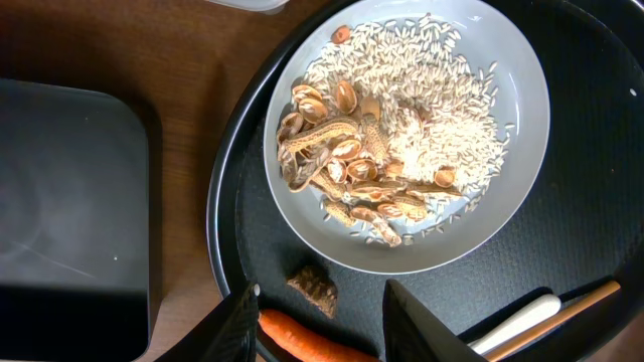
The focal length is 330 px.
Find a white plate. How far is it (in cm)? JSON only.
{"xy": [493, 41], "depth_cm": 20.2}
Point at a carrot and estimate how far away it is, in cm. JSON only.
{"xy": [320, 346], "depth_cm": 26.5}
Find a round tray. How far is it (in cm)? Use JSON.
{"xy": [569, 242], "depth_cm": 26.8}
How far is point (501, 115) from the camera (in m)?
0.224
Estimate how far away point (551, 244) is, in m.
0.267
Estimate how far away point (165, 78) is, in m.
0.205
